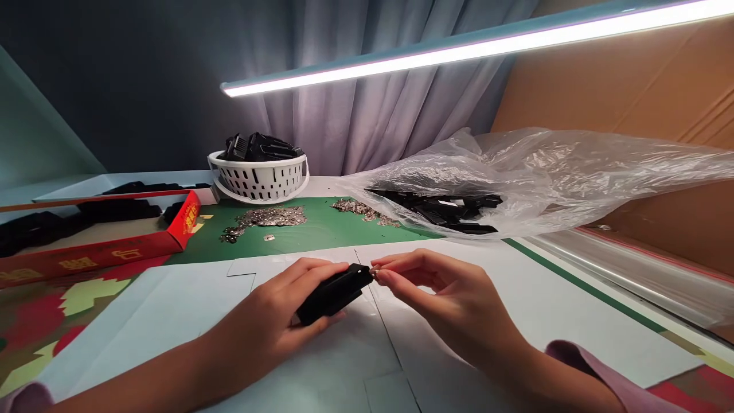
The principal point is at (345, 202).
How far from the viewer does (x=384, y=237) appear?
0.939ft

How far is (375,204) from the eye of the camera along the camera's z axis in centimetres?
34.4

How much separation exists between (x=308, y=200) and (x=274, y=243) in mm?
163

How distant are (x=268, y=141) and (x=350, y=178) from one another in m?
0.183

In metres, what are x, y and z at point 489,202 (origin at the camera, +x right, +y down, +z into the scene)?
(0.250, 0.000, 0.311)

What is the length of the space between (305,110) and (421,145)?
343 mm

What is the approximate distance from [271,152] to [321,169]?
0.933 ft

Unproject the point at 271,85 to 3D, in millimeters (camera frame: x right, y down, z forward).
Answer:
(-102, -216, 248)

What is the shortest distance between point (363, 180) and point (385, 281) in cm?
29.6

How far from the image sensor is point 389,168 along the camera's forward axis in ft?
1.249

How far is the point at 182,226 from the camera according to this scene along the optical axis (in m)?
0.248

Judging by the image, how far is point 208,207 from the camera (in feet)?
1.167

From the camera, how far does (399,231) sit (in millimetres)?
303

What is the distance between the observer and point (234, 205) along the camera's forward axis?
0.368 metres

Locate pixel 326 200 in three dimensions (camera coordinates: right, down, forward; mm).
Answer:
(-43, -7, 401)

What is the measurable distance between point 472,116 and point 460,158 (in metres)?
0.305

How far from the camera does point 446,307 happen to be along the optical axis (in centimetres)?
10.7

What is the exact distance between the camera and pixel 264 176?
1.070 feet
